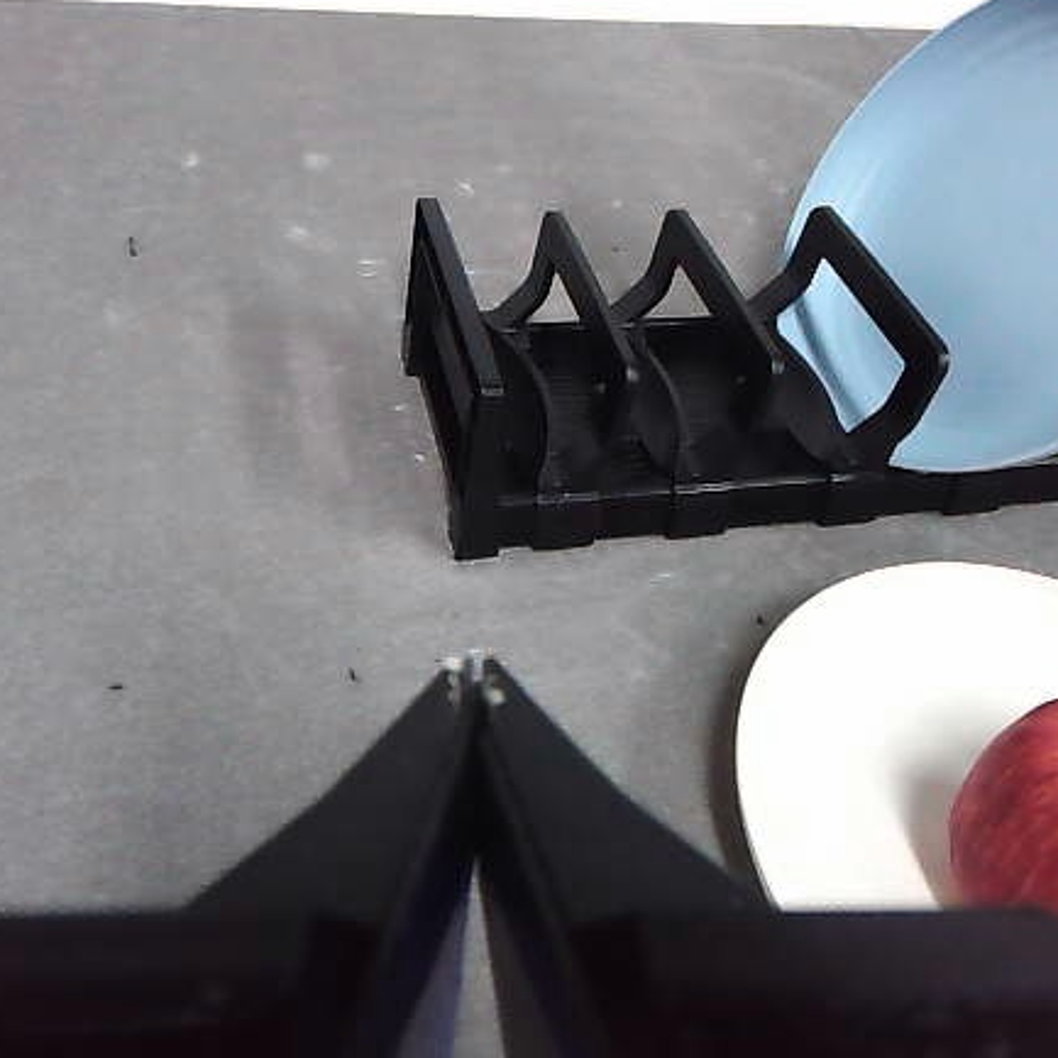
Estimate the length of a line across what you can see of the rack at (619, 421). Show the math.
True size: about 13.2 cm
Edges: (819, 208), (819, 521)
Size in the image = 521 - 208 = 313 px
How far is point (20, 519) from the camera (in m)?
0.38
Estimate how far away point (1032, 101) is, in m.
0.44
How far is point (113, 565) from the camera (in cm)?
37.1
